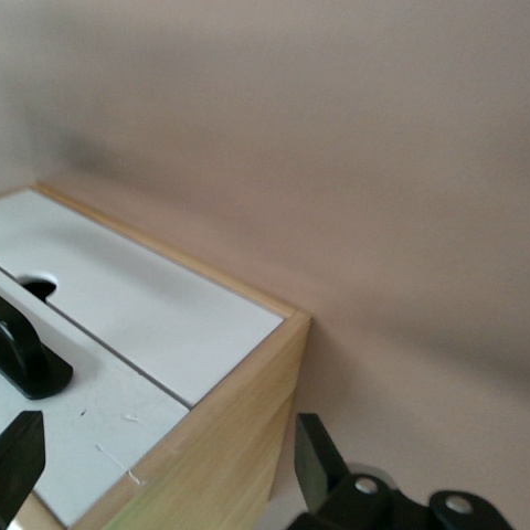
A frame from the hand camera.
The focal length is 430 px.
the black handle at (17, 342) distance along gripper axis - 2.6 inches
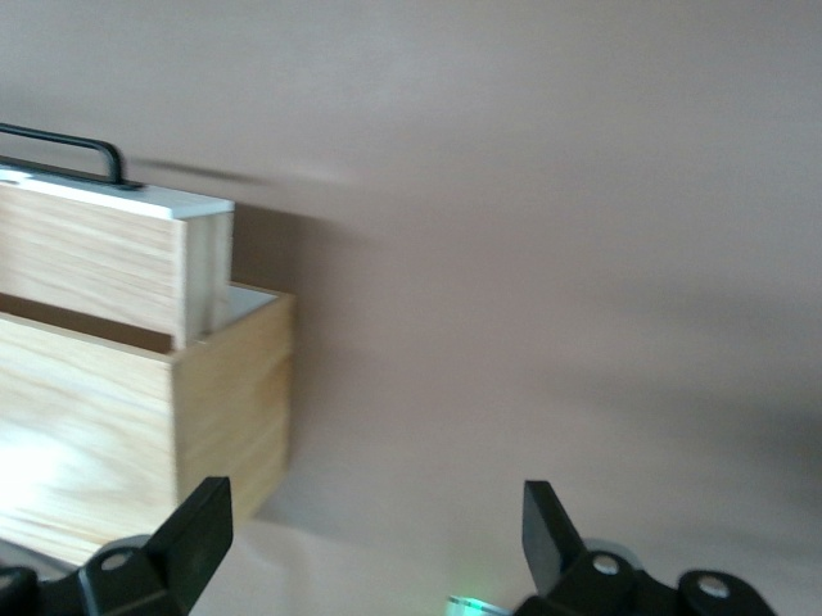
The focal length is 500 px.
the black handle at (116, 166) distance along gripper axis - 10.6 inches
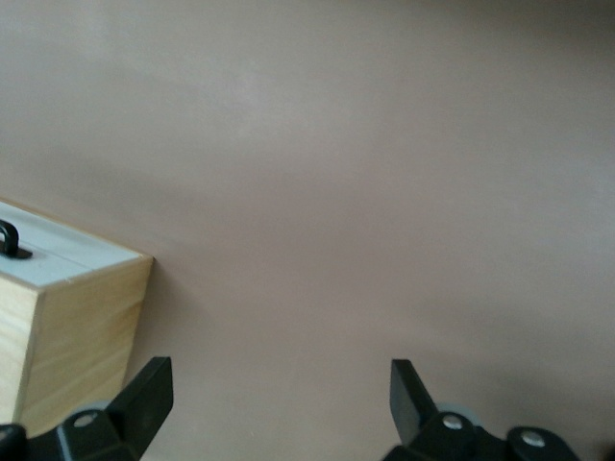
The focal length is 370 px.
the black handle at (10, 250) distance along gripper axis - 11.0 inches
